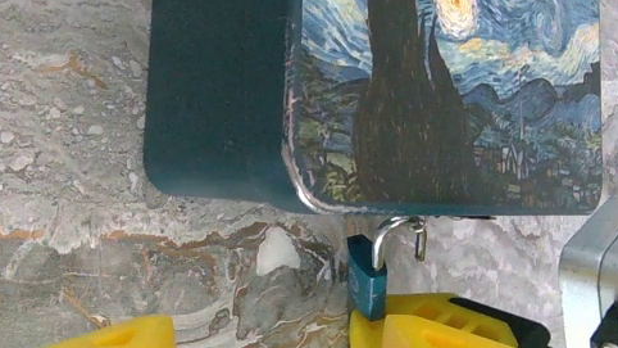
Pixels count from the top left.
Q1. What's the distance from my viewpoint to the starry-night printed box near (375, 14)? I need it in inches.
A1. 4.7 inches, roughly.

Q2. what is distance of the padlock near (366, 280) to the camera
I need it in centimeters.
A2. Close to 19.5 centimeters.

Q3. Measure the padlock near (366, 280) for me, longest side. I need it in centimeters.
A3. 3.2 centimeters end to end.

